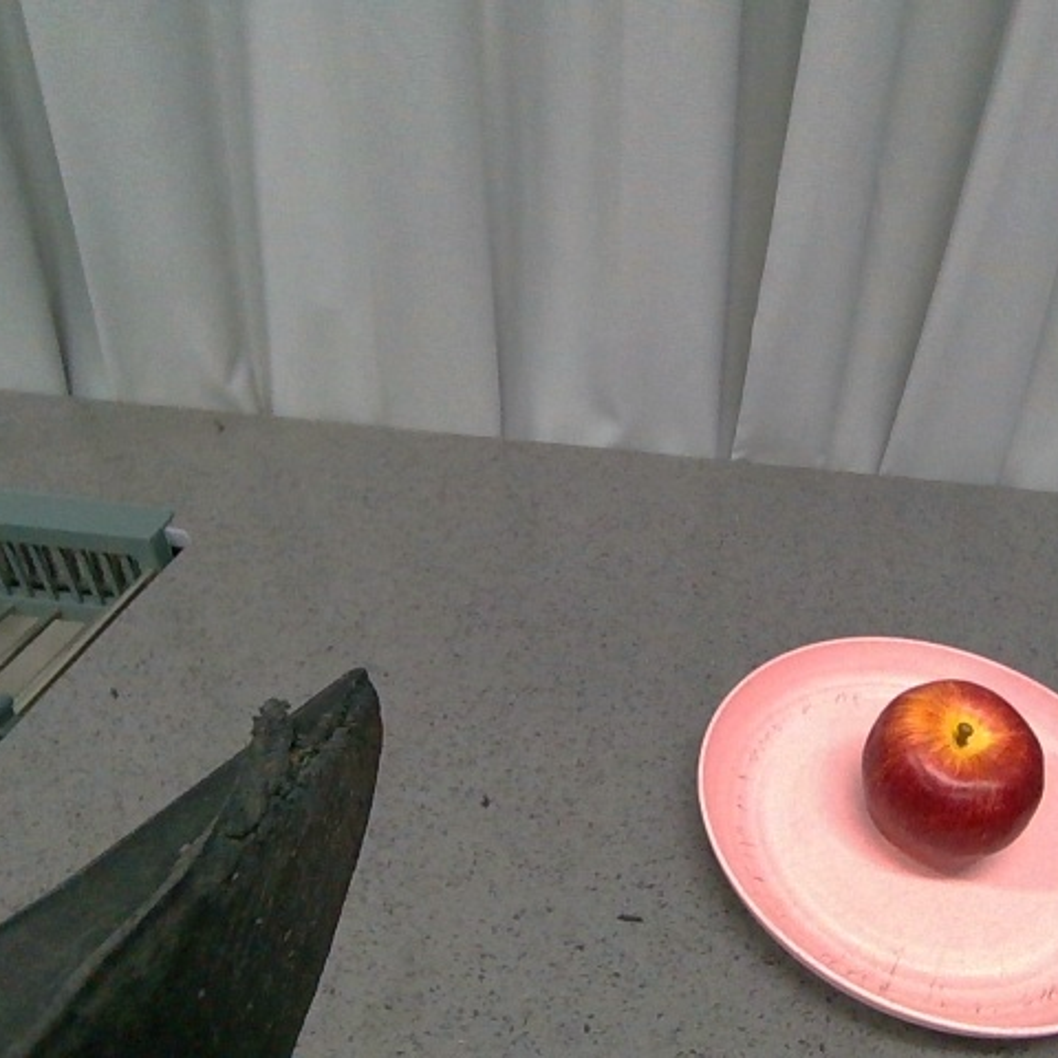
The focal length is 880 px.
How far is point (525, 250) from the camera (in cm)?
68.5
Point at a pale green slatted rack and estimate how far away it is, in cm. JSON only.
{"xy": [54, 563], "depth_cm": 63.2}
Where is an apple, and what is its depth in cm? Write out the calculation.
Location: (951, 768)
Edge pixels: (885, 708), (1014, 837)
Apparent span = √((1014 - 885)² + (837 - 708)²) = 182 px
True span ≈ 7.7 cm
Depth = focal length · true span / apparent span = 880 · 7.7 / 182 = 37.2 cm
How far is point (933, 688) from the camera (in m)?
0.416
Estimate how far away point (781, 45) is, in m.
0.597
